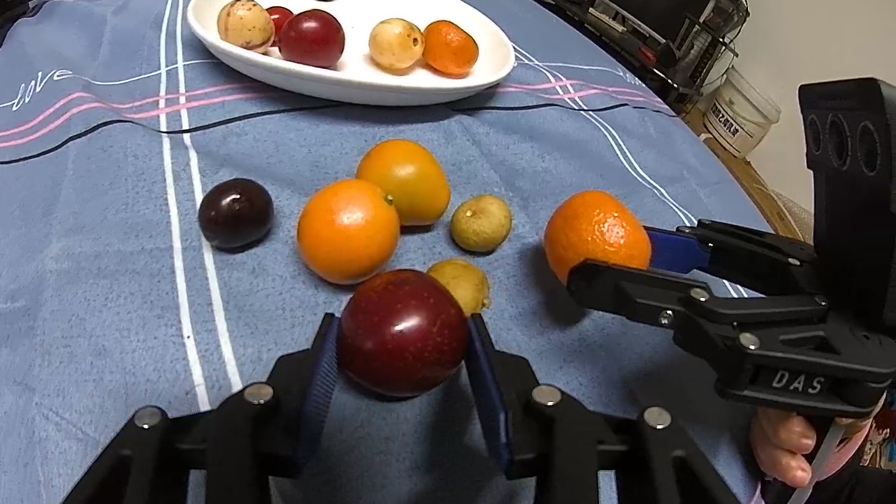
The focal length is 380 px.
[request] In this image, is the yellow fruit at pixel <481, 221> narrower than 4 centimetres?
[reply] Yes.
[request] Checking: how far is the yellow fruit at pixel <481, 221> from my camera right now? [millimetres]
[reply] 161 millimetres.
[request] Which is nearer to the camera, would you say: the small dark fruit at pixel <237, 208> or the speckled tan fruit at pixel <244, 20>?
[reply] The small dark fruit.
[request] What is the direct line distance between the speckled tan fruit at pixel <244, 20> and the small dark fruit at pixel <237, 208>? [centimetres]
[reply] 13.5 centimetres.
